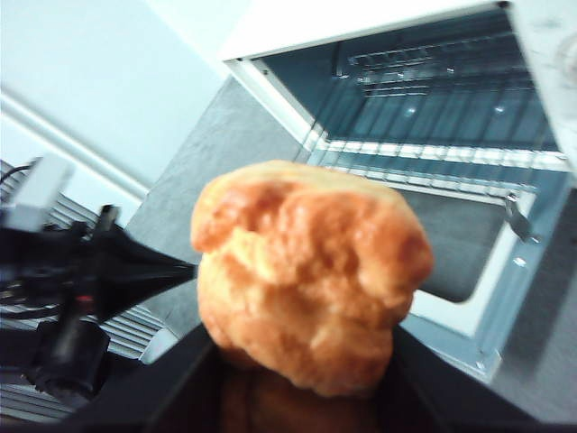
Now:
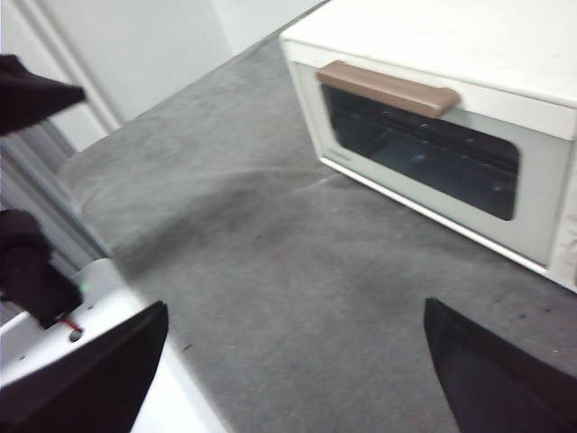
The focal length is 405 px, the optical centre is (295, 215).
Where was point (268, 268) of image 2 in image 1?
hidden
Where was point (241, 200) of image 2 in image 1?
hidden
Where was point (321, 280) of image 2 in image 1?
hidden
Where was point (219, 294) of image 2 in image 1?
hidden
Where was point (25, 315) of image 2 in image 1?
hidden
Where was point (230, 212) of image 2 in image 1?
hidden
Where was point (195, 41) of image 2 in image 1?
[190, 91]
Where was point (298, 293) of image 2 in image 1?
hidden
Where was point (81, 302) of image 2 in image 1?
hidden
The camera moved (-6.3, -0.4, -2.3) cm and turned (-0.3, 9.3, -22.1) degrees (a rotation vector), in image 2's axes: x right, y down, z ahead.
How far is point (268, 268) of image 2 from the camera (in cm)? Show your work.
Same point in image 1: hidden, so can't triangulate
Depth by eye ≈ 47.6 cm
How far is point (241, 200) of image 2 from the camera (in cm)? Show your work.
Same point in image 1: hidden, so can't triangulate
Depth by eye ≈ 57.0 cm
